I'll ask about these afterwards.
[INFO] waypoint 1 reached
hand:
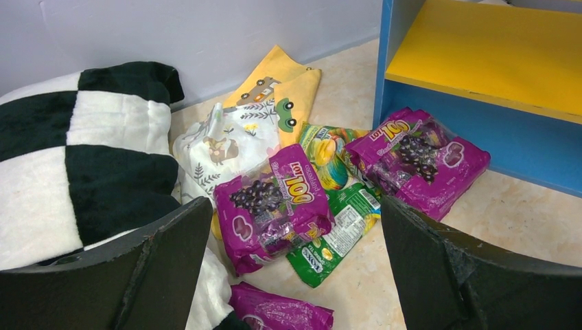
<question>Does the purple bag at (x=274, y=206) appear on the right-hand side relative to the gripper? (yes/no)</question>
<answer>no</answer>
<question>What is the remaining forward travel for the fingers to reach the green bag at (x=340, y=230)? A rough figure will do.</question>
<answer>approx. 117 mm</answer>
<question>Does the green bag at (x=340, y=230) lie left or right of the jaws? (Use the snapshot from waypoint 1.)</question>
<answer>right</answer>
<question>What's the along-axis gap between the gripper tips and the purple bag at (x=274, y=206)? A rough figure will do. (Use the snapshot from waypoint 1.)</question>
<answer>approx. 139 mm</answer>
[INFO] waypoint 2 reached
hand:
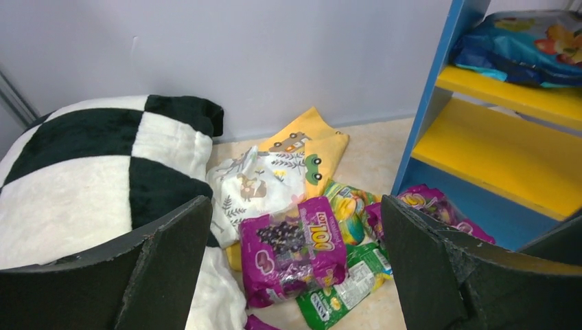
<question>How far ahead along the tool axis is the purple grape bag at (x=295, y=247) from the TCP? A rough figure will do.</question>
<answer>approx. 111 mm</answer>
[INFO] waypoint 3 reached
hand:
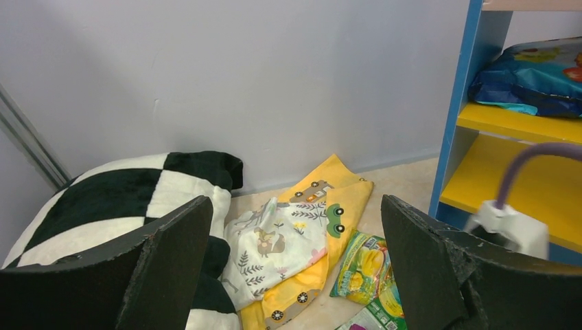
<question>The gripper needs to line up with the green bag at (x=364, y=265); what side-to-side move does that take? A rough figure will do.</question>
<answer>right: 114 mm</answer>
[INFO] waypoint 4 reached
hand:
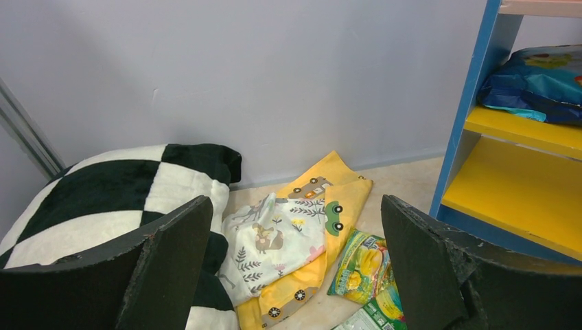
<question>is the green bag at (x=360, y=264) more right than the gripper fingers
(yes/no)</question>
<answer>yes</answer>
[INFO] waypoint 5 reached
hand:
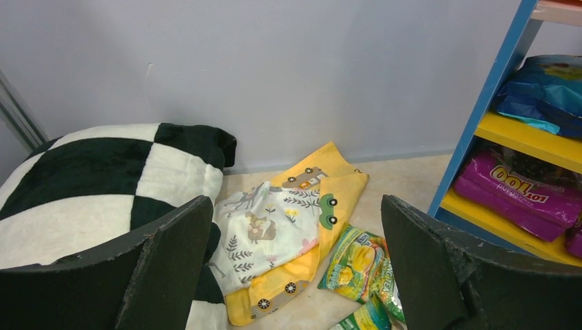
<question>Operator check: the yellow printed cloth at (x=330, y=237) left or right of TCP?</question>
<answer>right</answer>
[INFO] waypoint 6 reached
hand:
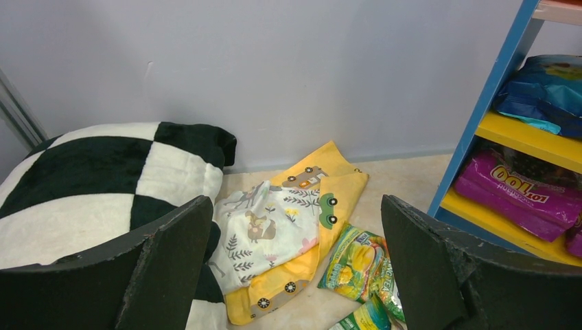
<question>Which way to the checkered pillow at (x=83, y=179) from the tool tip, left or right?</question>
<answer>left</answer>
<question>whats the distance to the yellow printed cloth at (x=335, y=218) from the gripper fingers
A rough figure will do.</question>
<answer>approx. 435 mm</answer>
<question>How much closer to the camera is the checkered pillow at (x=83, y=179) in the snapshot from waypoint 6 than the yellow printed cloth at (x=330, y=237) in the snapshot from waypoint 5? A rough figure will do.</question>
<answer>160 mm</answer>
